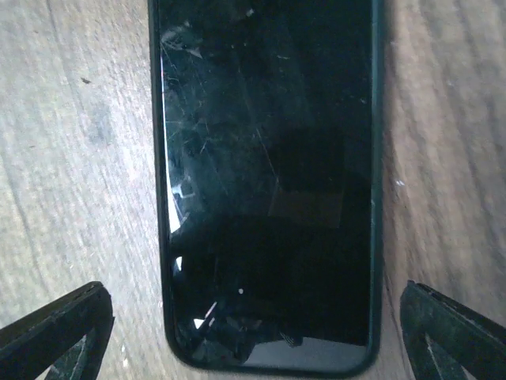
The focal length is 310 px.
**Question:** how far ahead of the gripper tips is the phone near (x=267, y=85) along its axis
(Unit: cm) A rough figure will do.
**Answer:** The phone near (x=267, y=85): 4 centimetres.

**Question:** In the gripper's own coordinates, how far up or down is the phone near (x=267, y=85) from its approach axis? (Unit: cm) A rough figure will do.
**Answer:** It's 6 centimetres up in the gripper's frame.

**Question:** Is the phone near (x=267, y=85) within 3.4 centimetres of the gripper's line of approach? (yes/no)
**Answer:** no

